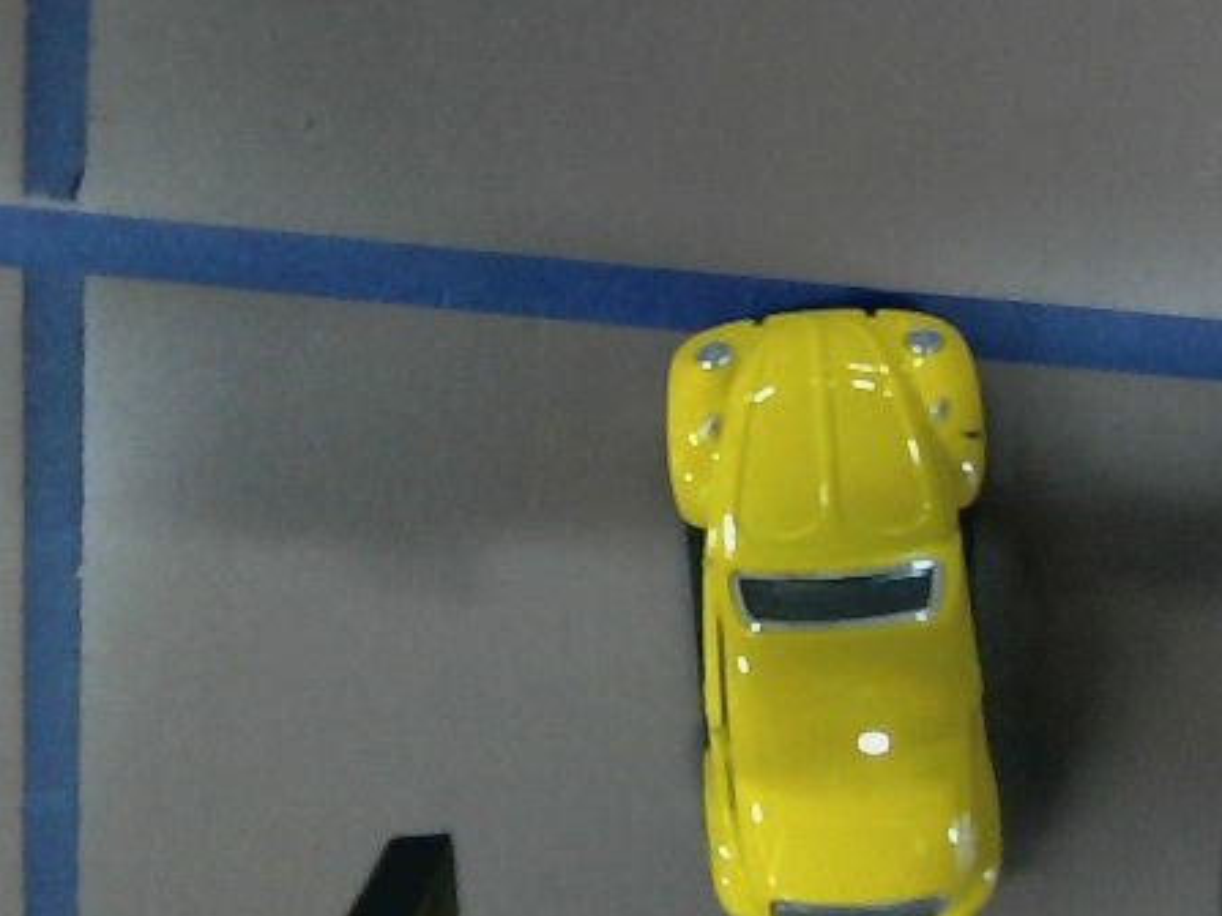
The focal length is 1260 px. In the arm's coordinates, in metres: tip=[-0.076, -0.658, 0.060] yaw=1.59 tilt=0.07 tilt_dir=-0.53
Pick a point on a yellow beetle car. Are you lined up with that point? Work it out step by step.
Yellow beetle car: pixel (829, 425)
Where the gripper would land: (838, 758)
Gap right in the picture ≈ -0.001 m
Gap up in the picture ≈ 0.048 m
Picture right, in the arm's axes = (cos(yaw), sin(yaw)) = (cos(1.59), sin(1.59)) = (-0.019, 1.000)
Picture up, in the arm's axes = (-sin(yaw), cos(yaw)) = (-1.000, -0.019)
Move = gap right · picture right + gap up · picture up = -0.001 · (-0.019, 1.000) + 0.048 · (-1.000, -0.019) = (-0.048, -0.002) m
Goal = tip + move = (-0.076, -0.658) + (-0.048, -0.002) = (-0.124, -0.660) m
Length of the move = √((-0.048)² + (-0.002)²) = 0.048 m
Lined up (within 0.02 m)? 0.048 ≥ 0.02, so no
